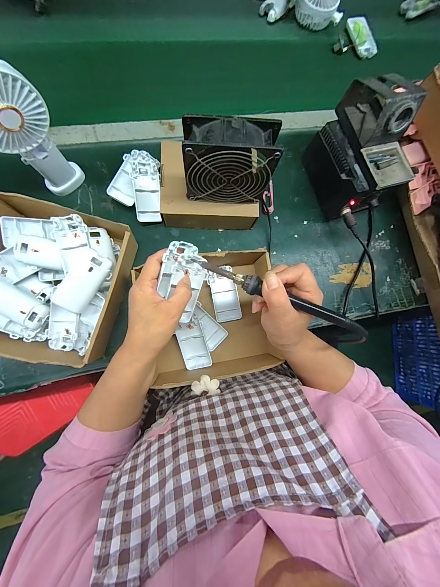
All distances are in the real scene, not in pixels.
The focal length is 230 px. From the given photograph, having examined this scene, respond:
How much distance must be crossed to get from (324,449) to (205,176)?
34.5 cm

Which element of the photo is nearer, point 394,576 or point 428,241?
point 394,576

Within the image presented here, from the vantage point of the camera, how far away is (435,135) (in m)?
0.436

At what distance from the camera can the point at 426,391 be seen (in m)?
1.038

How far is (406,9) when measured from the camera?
555mm

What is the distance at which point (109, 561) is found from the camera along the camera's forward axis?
166 mm

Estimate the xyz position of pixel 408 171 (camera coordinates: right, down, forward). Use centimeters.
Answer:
(30.2, -19.6, 36.5)

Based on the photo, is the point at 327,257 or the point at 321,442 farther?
the point at 327,257

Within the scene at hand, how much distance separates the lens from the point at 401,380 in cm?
115.6

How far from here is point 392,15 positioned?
1.841 ft

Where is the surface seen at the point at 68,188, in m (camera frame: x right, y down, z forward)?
(-0.258, -0.179, 0.390)

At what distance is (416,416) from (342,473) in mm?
183

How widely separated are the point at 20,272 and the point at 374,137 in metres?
0.572

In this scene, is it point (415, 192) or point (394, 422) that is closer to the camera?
point (394, 422)

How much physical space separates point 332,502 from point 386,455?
2.55 inches

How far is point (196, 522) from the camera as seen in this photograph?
17.9 centimetres

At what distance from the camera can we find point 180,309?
0.275 meters

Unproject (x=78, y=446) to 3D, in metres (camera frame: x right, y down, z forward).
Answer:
(-0.177, 0.190, 0.285)

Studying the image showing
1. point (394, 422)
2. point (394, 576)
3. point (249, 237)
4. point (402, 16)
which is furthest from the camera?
point (402, 16)

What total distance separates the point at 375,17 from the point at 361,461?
92.7 cm

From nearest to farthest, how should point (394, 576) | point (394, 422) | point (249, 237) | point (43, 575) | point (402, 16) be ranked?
point (394, 576), point (43, 575), point (394, 422), point (249, 237), point (402, 16)

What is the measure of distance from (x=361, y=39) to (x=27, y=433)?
4.161 feet

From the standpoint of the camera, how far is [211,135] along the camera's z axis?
268mm
